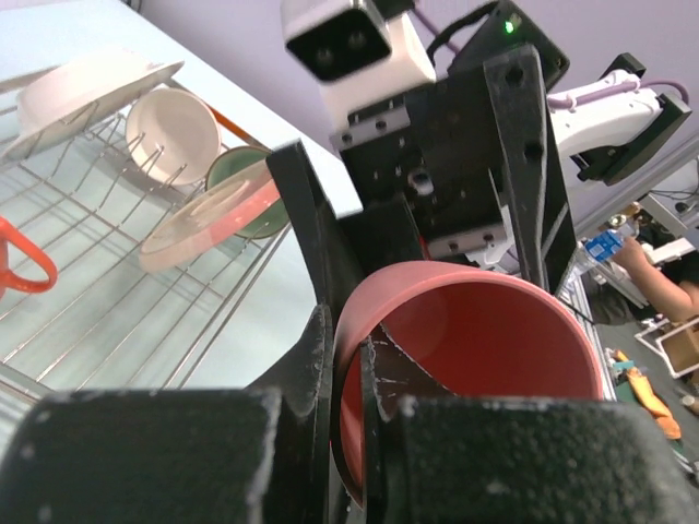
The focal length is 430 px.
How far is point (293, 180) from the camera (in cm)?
22.5
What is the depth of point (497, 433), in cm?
3.2
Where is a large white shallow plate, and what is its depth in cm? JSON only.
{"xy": [89, 92], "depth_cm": 38.6}
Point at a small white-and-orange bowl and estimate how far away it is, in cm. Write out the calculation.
Location: (169, 133)
Edges: (146, 175), (197, 97)
Size in the image = sqrt((197 - 146)^2 + (175 - 97)^2) = 93 px
Actual size: about 11.7 cm
Depth = focal length * actual size / size in the image = 430 * 11.7 / 93 = 54.1 cm
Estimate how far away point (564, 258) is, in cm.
20.9
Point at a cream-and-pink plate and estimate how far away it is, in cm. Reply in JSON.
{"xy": [209, 218], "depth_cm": 39.6}
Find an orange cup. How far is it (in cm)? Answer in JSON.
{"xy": [470, 361], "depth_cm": 17.2}
